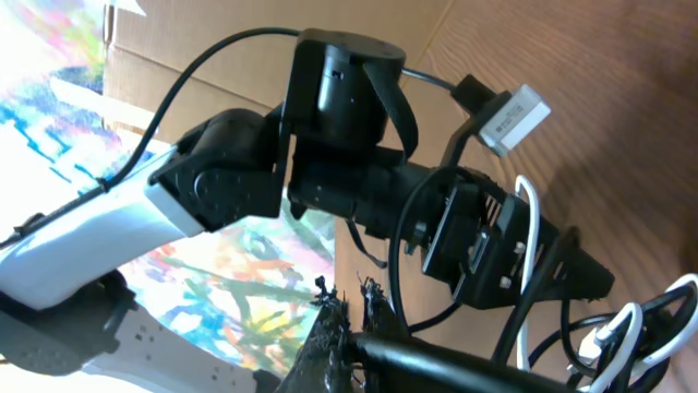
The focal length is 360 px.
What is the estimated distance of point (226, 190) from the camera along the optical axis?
216 millimetres

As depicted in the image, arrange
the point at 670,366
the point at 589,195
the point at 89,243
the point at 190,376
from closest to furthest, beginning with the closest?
the point at 670,366 → the point at 89,243 → the point at 589,195 → the point at 190,376

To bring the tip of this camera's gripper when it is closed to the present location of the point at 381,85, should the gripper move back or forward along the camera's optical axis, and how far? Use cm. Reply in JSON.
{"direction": "forward", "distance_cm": 10.4}

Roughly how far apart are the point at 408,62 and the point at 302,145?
0.579 m

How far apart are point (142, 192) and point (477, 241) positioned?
203 mm

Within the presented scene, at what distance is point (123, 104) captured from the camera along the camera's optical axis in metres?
0.796

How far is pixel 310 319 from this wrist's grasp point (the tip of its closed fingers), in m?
1.322

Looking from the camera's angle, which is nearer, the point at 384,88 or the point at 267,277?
the point at 384,88

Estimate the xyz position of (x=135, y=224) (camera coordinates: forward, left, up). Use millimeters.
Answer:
(231, 138, -19)

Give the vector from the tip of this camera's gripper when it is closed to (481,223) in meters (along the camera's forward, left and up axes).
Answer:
(0.111, -0.079, 0.018)

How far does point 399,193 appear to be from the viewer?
0.762ft

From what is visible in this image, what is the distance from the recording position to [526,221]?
186mm

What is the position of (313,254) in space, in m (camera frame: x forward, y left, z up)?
(1.134, 0.103, -0.191)

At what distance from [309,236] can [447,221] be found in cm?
90.2

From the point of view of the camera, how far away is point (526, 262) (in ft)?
0.615

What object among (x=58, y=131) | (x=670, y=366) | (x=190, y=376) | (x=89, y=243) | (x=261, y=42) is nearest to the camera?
(x=670, y=366)

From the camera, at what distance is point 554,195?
30.6 cm

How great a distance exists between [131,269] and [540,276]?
1.284 metres

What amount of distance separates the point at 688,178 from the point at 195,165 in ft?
0.988

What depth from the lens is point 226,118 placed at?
0.247 m

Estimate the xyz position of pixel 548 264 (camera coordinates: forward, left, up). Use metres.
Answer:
(0.185, -0.107, -0.037)

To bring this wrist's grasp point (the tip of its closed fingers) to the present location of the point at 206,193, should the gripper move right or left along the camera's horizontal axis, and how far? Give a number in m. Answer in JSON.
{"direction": "left", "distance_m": 0.085}

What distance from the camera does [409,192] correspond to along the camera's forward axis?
0.231 metres

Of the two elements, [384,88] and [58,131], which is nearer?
[384,88]

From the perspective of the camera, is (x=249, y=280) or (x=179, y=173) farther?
(x=249, y=280)

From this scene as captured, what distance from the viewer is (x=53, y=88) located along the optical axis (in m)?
0.775

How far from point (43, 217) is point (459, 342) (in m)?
0.371
